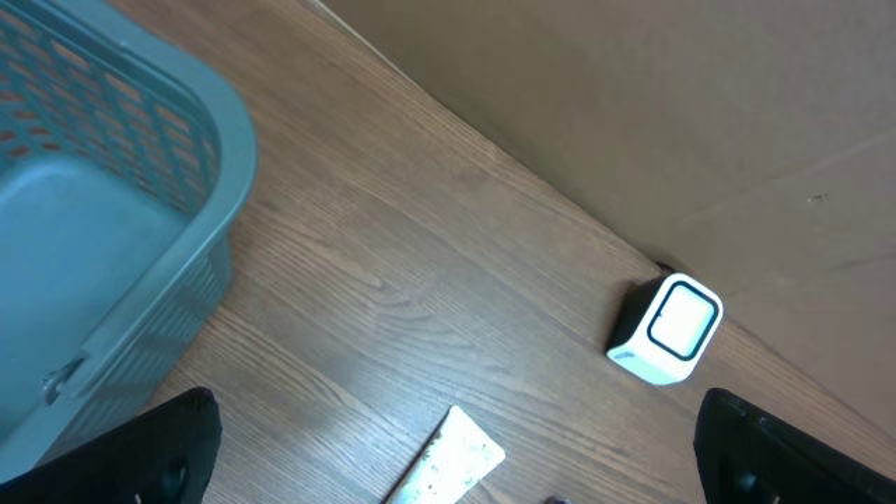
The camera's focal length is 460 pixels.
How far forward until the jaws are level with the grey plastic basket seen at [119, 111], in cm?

Something like 25.7 centimetres.

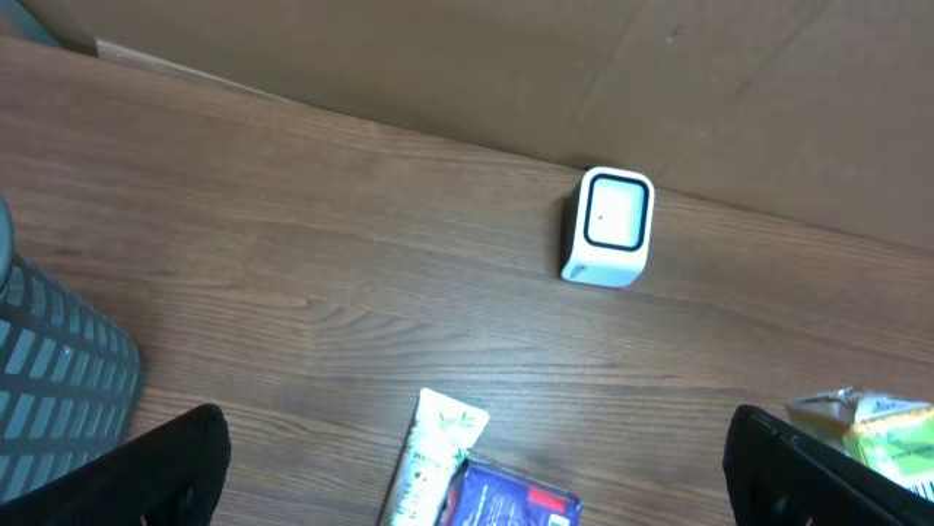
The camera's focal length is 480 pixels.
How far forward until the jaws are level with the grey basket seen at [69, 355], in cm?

Something like 19.9 centimetres.

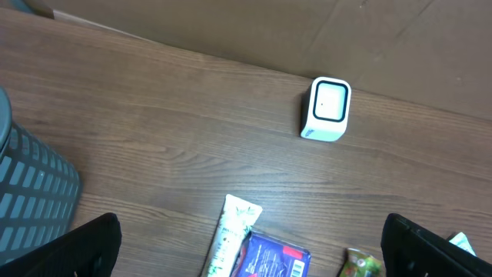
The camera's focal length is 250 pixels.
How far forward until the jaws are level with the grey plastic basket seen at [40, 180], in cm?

Something like 20.1 centimetres.

